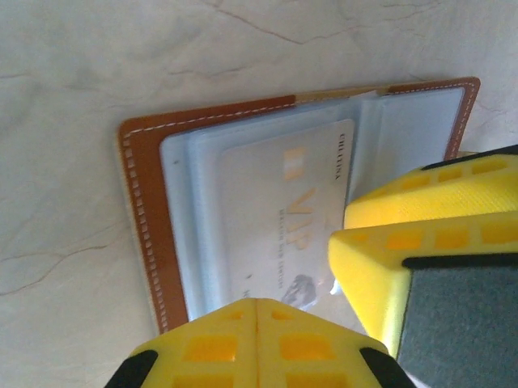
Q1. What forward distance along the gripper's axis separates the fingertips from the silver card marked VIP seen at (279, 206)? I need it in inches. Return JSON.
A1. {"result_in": 1.4}

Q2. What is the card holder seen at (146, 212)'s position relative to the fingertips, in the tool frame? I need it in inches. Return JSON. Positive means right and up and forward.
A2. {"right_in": -1.3, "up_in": 1.0, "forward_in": 0.7}

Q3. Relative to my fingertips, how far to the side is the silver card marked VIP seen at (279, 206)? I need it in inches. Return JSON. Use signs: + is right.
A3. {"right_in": 0.3}

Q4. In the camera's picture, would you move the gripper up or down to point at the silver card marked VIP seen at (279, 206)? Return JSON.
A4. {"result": "up"}

